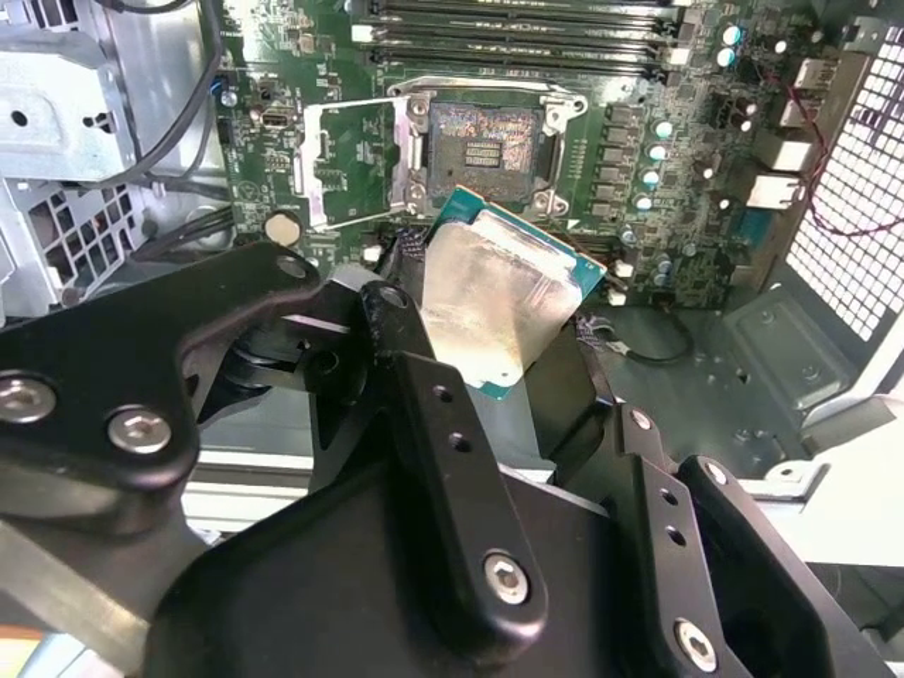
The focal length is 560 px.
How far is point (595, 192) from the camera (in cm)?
31.0
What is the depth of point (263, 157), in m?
0.31
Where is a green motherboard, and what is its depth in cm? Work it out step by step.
Location: (610, 120)
Edges: (225, 153), (787, 153)
Size in the image = 787 − 225 = 562 px
Physical size ≈ 29.1 cm
Distance = focal length × physical size / size in the image = 560 × 29.1 / 562 = 29.0 cm
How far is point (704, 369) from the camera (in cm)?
30.8
